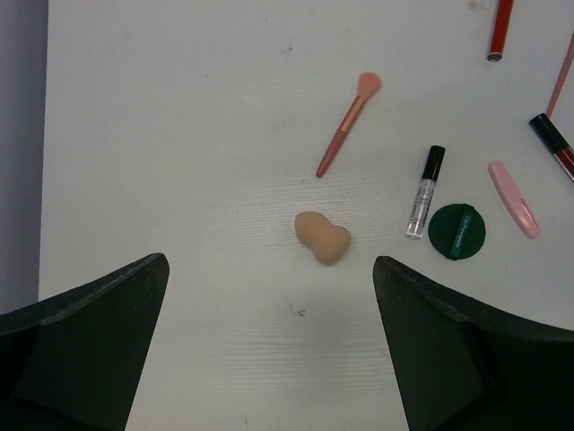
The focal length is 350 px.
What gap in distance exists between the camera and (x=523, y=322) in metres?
0.078

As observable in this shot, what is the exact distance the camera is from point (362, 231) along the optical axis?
34.0 centimetres

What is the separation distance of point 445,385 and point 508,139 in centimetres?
32.5

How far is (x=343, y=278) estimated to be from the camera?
33.7cm

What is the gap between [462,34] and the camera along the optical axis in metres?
0.349

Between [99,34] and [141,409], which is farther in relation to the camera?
[99,34]

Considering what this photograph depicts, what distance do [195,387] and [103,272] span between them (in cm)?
15.3

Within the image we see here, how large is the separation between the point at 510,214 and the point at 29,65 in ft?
1.818

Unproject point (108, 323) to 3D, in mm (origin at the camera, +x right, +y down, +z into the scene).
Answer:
(-50, 29, 100)

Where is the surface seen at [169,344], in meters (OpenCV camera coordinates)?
(-0.115, 0.124, 0.352)

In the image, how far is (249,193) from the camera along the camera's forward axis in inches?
14.11

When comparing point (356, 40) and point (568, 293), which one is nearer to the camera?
point (568, 293)

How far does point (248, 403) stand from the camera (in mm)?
336

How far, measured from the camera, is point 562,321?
309mm

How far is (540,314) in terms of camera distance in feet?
1.024

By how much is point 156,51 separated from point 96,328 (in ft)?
1.248

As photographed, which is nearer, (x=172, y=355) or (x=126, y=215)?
(x=172, y=355)
